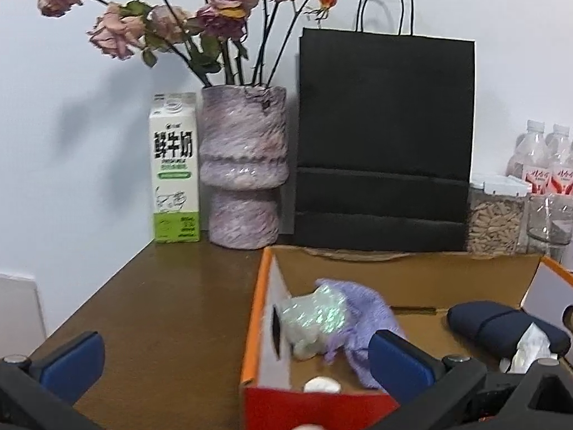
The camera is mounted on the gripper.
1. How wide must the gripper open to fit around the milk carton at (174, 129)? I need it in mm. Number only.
72
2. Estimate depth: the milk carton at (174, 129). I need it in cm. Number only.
61.4
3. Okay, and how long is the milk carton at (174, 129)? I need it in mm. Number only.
235
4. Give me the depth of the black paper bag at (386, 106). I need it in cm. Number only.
53.4
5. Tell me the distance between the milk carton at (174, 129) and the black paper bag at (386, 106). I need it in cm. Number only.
31.5
